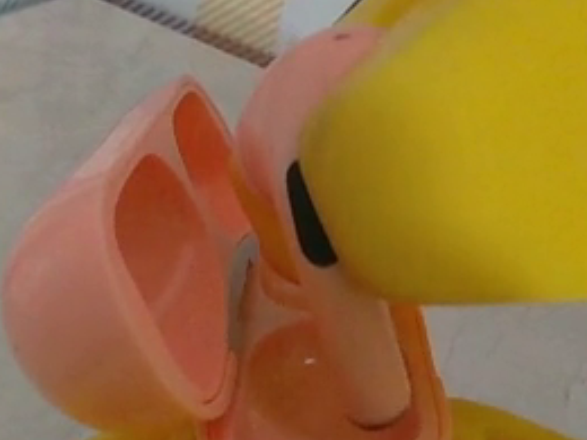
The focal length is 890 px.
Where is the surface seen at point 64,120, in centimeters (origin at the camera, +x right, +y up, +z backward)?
(-15.9, 7.0, -61.7)

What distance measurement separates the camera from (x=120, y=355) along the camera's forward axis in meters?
0.064

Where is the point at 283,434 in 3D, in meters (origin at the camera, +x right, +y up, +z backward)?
(-0.001, -0.017, -0.074)

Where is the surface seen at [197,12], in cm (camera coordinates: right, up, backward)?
(-9.1, 19.7, -82.8)

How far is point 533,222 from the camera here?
0.058 meters

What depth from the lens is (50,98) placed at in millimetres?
641

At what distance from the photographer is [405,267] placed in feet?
0.203

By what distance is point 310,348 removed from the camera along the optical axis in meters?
0.078

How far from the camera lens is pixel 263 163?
2.73 inches

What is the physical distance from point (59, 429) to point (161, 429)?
354 millimetres

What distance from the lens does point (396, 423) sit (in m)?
0.074

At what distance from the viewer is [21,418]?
15.98 inches

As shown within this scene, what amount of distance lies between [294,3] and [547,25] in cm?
74.3

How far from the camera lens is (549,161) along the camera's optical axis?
2.20 inches

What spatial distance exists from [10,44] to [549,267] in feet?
2.292

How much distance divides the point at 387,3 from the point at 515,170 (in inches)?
1.64
